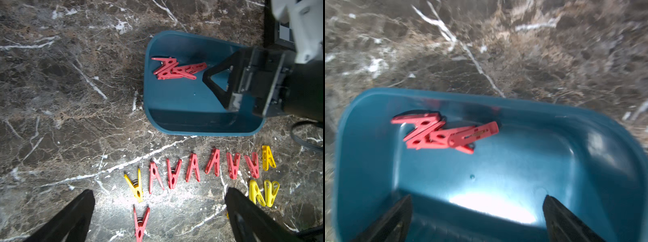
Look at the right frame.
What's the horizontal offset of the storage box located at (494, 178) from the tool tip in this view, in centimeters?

right by 2.0 cm

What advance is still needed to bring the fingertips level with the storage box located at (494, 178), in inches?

2.1 in

